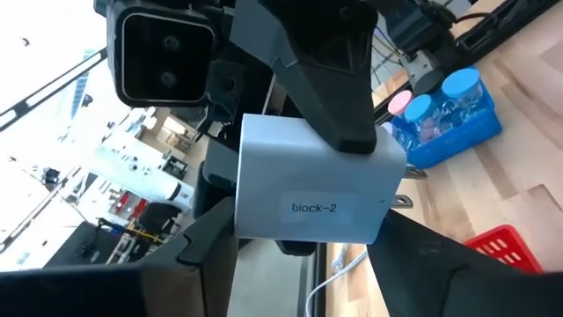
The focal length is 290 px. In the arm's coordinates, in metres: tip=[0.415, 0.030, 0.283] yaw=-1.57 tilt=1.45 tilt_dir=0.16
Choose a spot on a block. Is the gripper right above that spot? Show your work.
Block: at (253, 224)
Going straight down, the gripper lands: below the image
Offset right in the image ≈ -0.002 m
Offset up in the image ≈ -0.020 m, after correcting for the viewing angle (in raw pixels, the point is above the landing spot)
Image right, in the arm's axes = (cos(yaw), sin(yaw)) = (cos(-1.57), sin(-1.57)) = (0.001, -1.000)
Image up, in the arm's axes = (-sin(yaw), cos(yaw)) = (1.000, 0.001)
Move = offset right × image right + offset up × image up = -0.002 × (0.001, -1.000) + (-0.020) × (1.000, 0.001) = (-0.020, 0.002) m
Target = tip + move = (0.415, 0.030) + (-0.020, 0.002) = (0.395, 0.032) m
Length of the move = √((-0.020)² + 0.002²) = 0.02010 m
Lined up (within 0.02 m)? 0.02010 ≥ 0.02, so no
